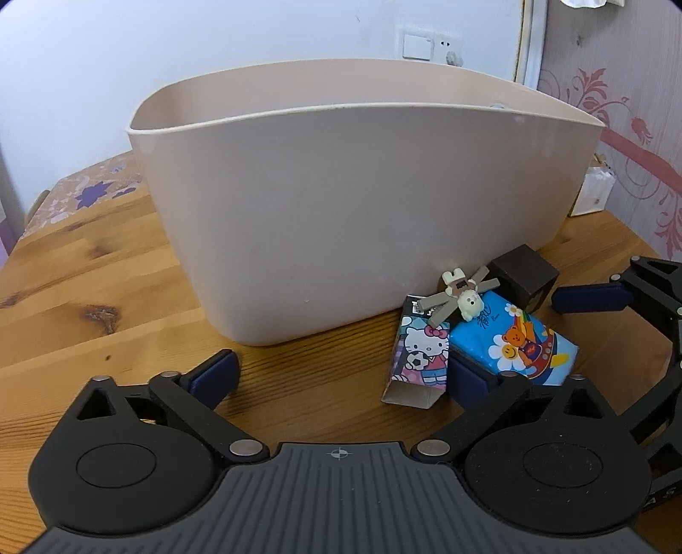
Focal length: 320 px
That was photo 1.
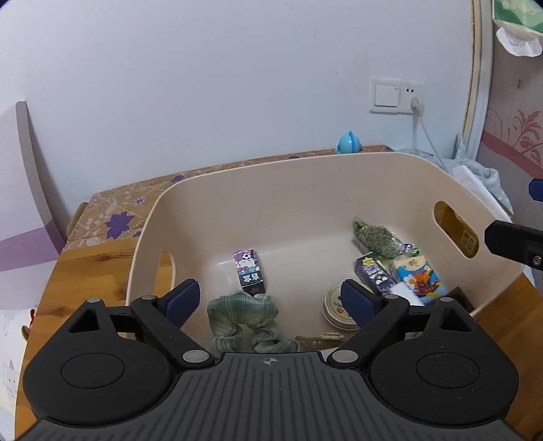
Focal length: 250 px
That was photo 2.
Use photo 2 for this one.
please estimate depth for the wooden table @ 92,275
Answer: 11.8 inches
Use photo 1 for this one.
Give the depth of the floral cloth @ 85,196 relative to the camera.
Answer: 12.3 inches
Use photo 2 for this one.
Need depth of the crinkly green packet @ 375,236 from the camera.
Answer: 11.2 inches
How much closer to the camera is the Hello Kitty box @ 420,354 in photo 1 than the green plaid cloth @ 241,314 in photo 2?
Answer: 2.7 inches
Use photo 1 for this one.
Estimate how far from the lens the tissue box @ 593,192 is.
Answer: 10.3 inches
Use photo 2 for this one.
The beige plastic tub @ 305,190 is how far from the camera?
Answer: 10.8 inches
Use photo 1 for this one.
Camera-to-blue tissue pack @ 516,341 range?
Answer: 5.5 inches
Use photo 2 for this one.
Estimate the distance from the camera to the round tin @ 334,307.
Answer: 8.9 inches
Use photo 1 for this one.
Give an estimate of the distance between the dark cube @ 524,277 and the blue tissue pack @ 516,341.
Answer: 1.7 inches
